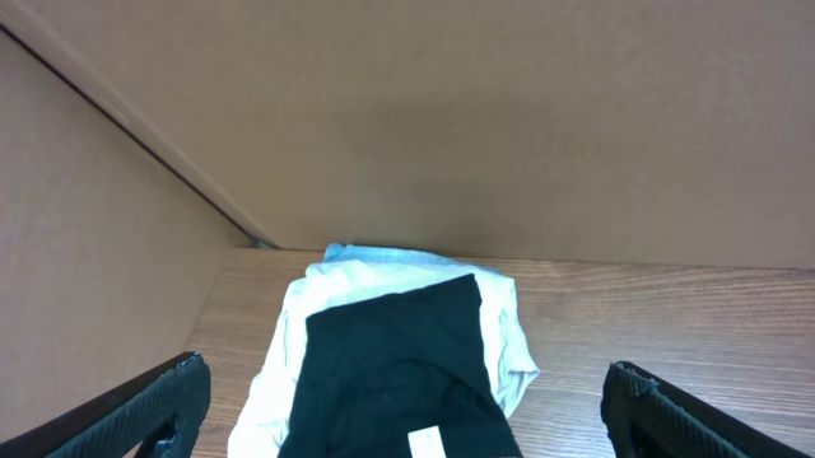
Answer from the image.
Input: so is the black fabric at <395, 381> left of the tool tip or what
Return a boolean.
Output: True
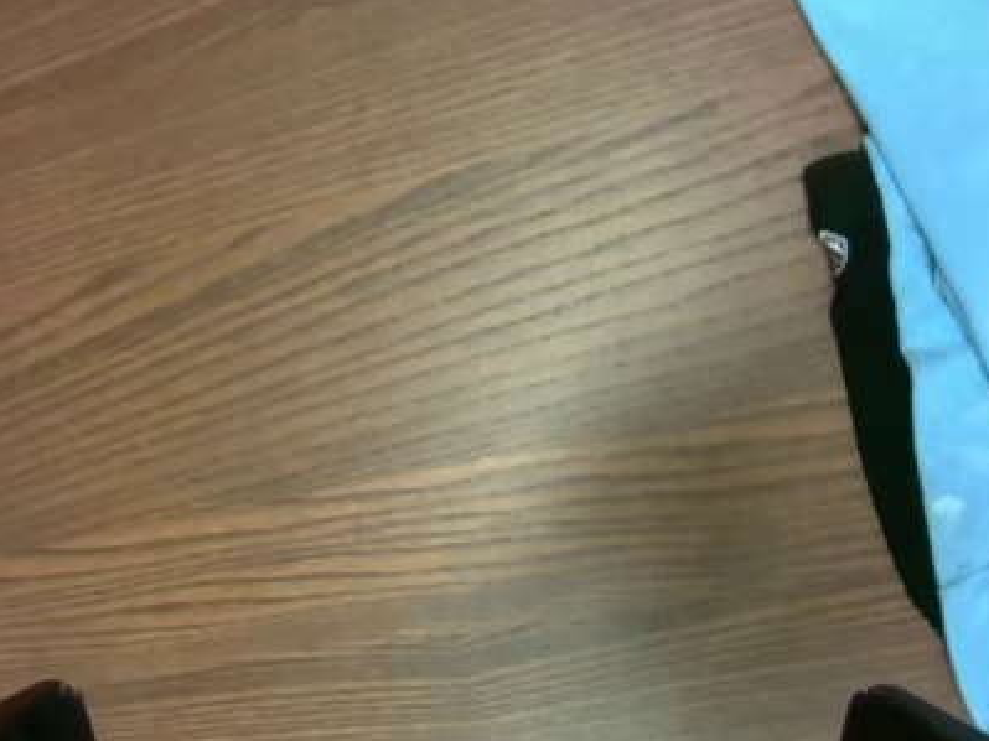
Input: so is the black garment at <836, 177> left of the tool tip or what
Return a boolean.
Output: False
